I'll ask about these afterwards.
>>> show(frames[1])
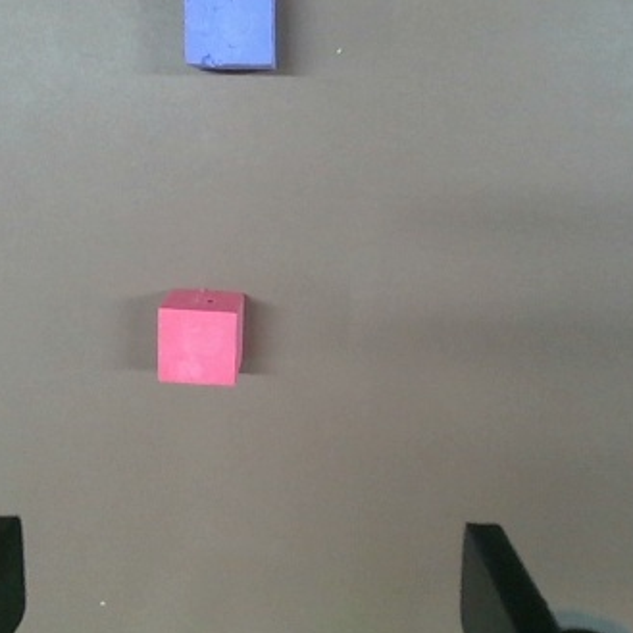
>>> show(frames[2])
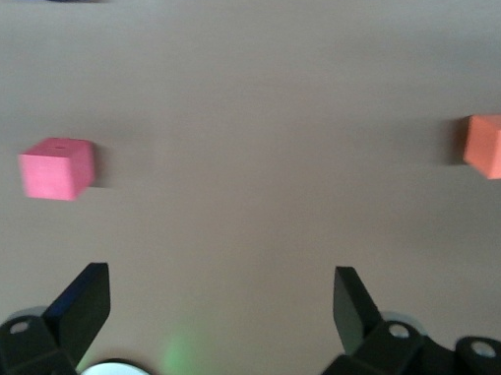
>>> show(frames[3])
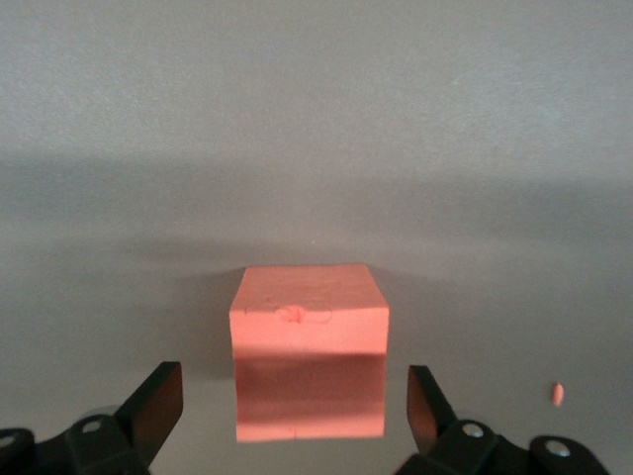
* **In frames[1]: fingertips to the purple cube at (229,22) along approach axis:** 37.0 cm.
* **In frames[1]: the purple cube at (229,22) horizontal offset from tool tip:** Left 3.2 cm.
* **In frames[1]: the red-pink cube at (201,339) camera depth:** 56.4 cm.
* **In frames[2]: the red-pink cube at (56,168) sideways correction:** Left 22.0 cm.
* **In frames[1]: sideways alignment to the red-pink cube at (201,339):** Left 5.8 cm.
